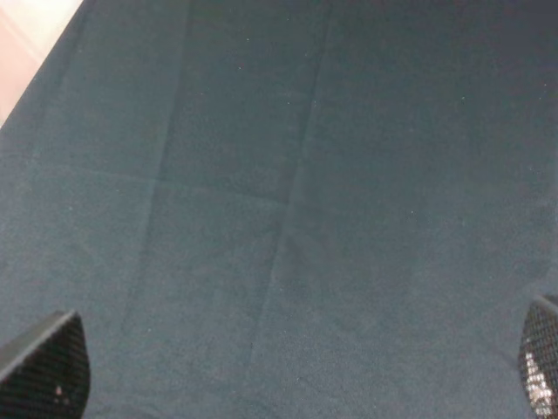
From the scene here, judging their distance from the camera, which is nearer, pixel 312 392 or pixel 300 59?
pixel 312 392

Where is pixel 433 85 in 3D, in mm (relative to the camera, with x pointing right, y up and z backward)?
(139, 108, -479)

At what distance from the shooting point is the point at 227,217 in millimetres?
398

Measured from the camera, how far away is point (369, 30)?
1.667 ft

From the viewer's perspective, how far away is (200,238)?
0.388m

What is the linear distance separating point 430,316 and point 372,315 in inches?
1.59

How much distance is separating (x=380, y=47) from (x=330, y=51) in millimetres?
48

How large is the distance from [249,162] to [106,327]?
16.3 centimetres

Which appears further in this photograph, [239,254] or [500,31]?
[500,31]

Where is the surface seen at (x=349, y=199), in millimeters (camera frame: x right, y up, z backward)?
(55, 6, -414)

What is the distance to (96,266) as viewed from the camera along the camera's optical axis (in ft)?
1.218

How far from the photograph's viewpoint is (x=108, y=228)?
15.22 inches

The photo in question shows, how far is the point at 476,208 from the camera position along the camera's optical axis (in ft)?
1.376

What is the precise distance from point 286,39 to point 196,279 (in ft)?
0.821

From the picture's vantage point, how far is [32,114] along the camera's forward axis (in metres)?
0.433

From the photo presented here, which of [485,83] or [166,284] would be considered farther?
[485,83]

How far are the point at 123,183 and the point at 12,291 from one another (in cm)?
10.7

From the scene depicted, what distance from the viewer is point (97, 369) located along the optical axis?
338 mm

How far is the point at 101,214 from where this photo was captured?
1.286ft

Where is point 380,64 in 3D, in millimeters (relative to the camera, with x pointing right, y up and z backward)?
(93, 130, -488)

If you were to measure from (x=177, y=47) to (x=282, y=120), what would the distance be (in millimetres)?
123
